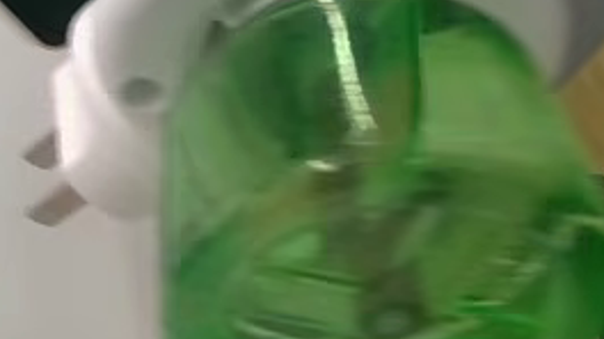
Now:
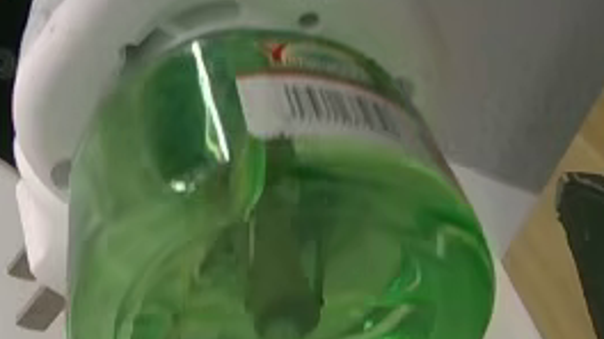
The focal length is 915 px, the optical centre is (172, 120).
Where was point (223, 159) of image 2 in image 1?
moved
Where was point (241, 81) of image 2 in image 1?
moved
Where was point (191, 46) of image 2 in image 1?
moved
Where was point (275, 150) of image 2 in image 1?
moved
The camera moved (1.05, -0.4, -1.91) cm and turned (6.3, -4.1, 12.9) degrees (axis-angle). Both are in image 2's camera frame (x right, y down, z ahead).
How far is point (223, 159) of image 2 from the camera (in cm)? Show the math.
In image 1: it moved, so can't triangulate
Depth by eye ≈ 9.9 cm
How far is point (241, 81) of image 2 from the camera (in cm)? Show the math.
In image 1: it moved, so can't triangulate
Depth by eye ≈ 10.7 cm
